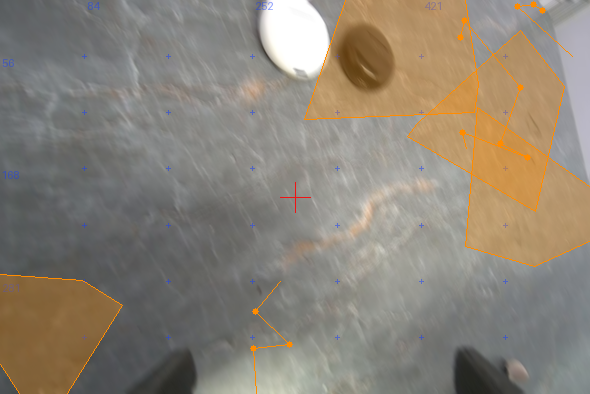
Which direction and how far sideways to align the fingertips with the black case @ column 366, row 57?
Right by 0.040 metres
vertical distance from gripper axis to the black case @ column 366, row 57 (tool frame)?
Up by 0.099 metres
